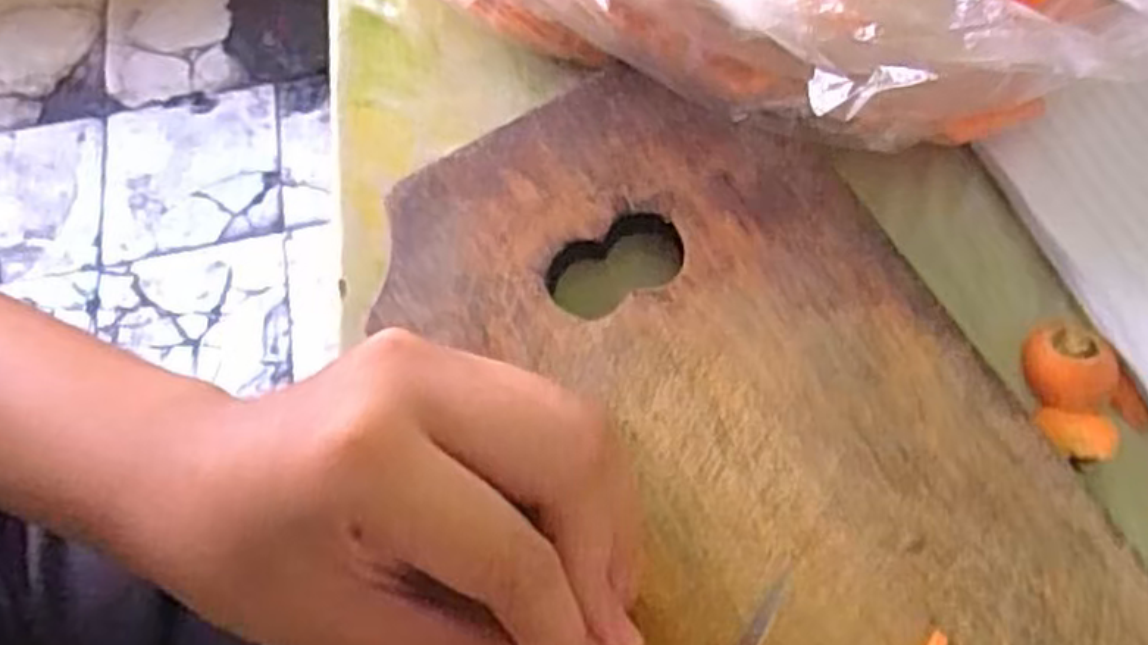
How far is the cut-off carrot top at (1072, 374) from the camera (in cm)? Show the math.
Edge pixels: (1021, 369), (1122, 369)
Actual span ≈ 2.8 cm
Span in the image = 1122 - 1021 = 101 px
Focal length ≈ 990 px
Distance from the camera = focal length · actual span / span in the image = 990 · 2.8 / 101 = 27.4 cm
